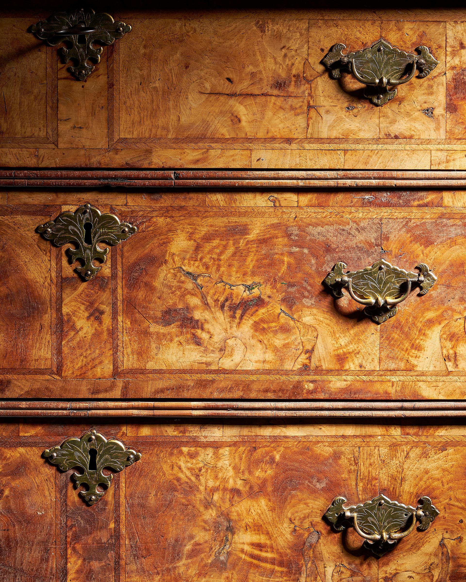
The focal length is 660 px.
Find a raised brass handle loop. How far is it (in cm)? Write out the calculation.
Pixel: (380, 67)
Opposite edges: (321, 61), (433, 68)
Size in pixels = √((433 − 321)² + (68 − 61)²) = 112 px
Actual size ≈ 10.9 cm
Distance = focal length × actual size / size in pixels = 660 × 10.9 / 112 = 64.2 cm
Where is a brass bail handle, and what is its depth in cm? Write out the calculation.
Pixel: (379, 286)
Opposite edges: (325, 286), (433, 284)
Size in pixels = √((433 − 325)² + (286 − 284)²) = 108 px
Actual size ≈ 10.6 cm
Distance = focal length × actual size / size in pixels = 660 × 10.6 / 108 = 64.8 cm
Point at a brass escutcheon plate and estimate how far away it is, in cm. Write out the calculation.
Pixel: (87, 235)
Opposite edges: (38, 231), (136, 231)
Size in pixels = 136 − 38 = 98 px
Actual size ≈ 9.7 cm
Distance = focal length × actual size / size in pixels = 660 × 9.7 / 98 = 65.3 cm
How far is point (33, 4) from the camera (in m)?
0.644
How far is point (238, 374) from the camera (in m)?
0.657
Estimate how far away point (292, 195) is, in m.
0.656
